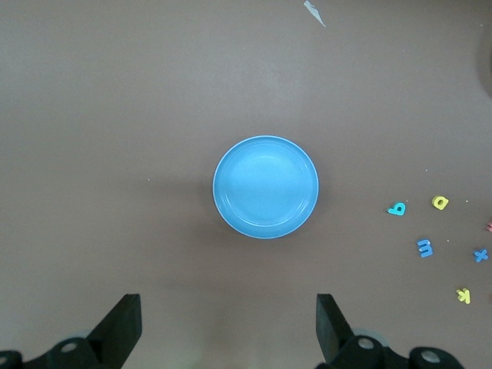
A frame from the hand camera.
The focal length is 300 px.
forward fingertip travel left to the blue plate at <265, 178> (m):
0.410
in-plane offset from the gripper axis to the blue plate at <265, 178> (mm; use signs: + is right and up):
(42, 44)
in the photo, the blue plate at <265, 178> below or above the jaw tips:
above
